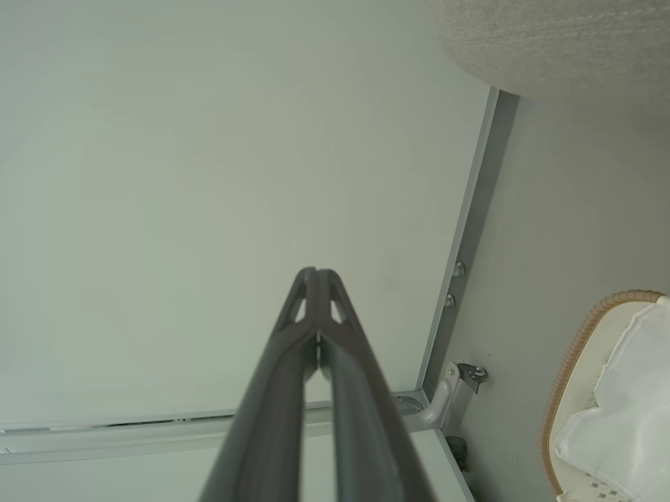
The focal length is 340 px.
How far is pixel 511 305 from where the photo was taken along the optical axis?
2.389 feet

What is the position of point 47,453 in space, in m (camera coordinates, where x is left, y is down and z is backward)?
(0.706, 0.502, -0.763)

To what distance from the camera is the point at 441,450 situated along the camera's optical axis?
84.2 centimetres

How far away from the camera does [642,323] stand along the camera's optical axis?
1.210 feet

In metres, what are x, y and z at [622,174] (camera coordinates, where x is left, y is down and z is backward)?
(-0.399, -0.106, -0.497)

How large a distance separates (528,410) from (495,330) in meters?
0.167

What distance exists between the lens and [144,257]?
66.8cm

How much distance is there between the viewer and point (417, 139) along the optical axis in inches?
25.86

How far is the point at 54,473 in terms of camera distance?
0.730m

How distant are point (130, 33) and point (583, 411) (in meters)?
0.813

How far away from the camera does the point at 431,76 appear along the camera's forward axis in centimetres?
60.5

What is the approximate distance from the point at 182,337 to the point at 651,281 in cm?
84.8

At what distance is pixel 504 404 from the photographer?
754 millimetres

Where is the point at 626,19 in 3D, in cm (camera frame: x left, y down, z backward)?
(-13.1, -10.4, -15.6)

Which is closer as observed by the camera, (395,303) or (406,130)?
(406,130)

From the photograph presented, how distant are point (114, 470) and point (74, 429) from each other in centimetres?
20.2

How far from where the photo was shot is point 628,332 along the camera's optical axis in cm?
37.9

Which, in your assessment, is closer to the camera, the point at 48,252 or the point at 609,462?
the point at 609,462

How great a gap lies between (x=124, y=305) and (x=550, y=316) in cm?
84.3

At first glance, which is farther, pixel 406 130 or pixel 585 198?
pixel 406 130

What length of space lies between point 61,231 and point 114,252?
0.102 m

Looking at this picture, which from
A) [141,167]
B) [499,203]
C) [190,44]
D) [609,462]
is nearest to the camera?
[609,462]

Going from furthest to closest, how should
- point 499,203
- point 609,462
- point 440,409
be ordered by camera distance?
point 440,409
point 499,203
point 609,462
